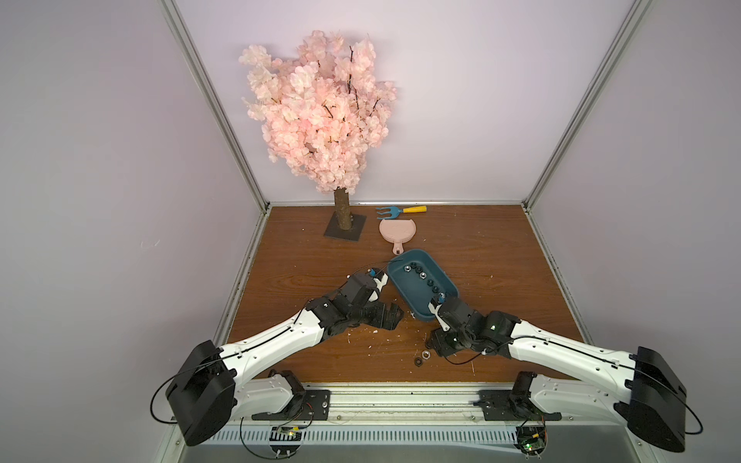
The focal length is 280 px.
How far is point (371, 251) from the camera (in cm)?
106.6
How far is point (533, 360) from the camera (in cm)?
52.3
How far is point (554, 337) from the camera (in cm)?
50.8
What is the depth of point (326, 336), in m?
0.580
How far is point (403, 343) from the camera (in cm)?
85.3
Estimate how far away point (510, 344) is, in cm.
53.1
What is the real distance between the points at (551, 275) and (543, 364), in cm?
59.2
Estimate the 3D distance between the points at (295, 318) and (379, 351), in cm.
38.8
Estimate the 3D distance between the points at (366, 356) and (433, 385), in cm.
20.6
